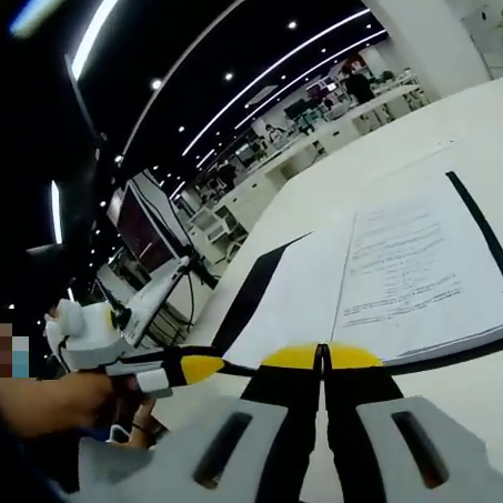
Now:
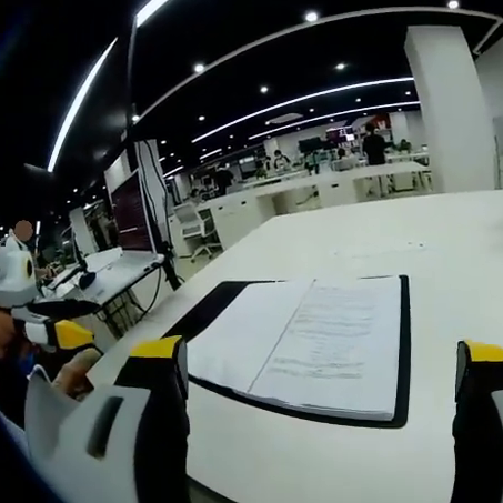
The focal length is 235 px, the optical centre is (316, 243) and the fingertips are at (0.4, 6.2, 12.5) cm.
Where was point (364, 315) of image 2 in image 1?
[428, 223]
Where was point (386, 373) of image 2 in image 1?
[488, 274]
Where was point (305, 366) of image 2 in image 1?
[385, 305]
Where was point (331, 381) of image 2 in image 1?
[425, 310]
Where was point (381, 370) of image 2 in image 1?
[479, 274]
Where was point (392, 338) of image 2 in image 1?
[473, 233]
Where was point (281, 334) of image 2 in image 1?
[342, 280]
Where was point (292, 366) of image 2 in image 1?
[369, 312]
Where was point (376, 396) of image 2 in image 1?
[492, 306]
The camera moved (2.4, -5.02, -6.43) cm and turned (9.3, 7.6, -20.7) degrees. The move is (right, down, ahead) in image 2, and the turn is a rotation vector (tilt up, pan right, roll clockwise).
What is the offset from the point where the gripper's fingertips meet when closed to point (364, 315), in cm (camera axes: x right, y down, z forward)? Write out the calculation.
In image 1: (428, 223)
Lens distortion: too large to triangulate
Estimated depth ≈ 36.1 cm
Right of the camera ≈ 7.7 cm
Down from the camera ≈ 11.6 cm
Offset = (right, down, depth) − fingertips = (7.7, 11.6, 36.1) − (0.4, 6.2, 12.5) = (7.3, 5.4, 23.6) cm
Would the fingertips close on that exact spot? no
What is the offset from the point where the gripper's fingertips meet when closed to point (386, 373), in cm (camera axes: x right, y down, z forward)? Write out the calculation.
In image 1: (488, 274)
Lens distortion: too large to triangulate
Estimated depth ≈ 24.3 cm
Right of the camera ≈ 8.5 cm
Down from the camera ≈ 15.7 cm
Offset = (right, down, depth) − fingertips = (8.5, 15.7, 24.3) − (0.4, 6.2, 12.5) = (8.1, 9.5, 11.8) cm
Would the fingertips close on that exact spot? no
